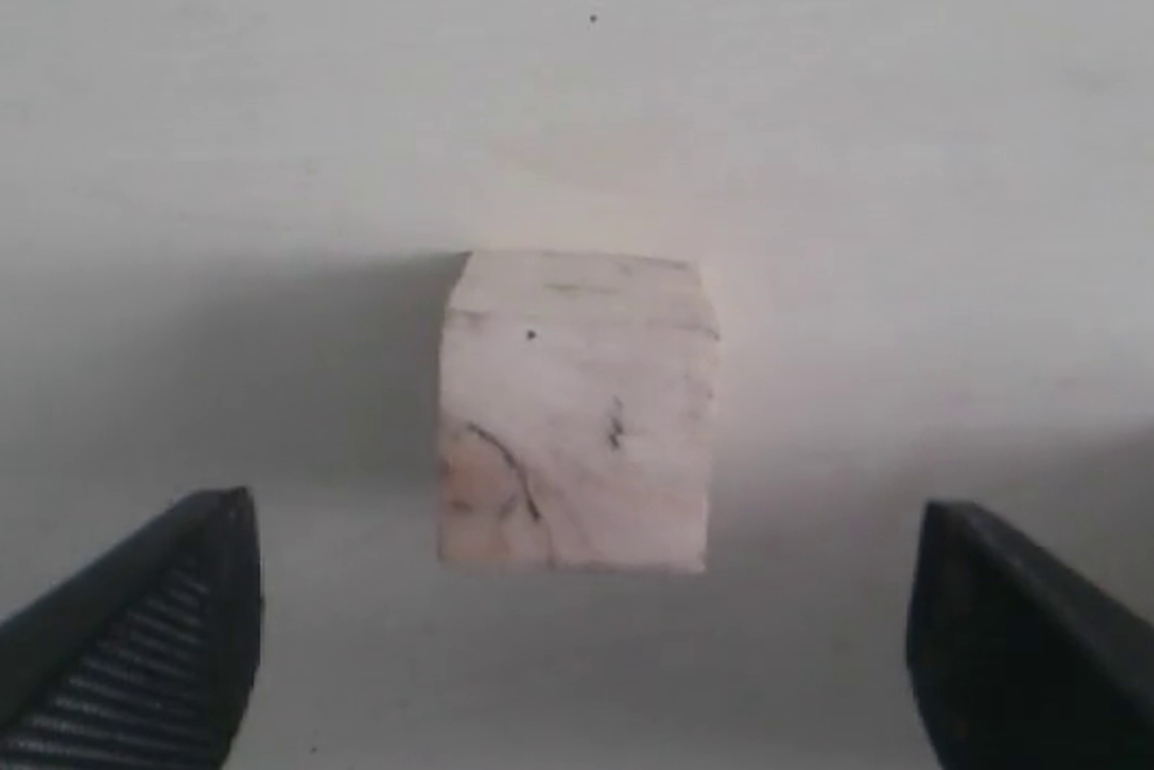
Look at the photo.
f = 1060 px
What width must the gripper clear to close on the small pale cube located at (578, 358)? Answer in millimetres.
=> 39 mm
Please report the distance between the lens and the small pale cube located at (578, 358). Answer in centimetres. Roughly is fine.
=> 15 cm
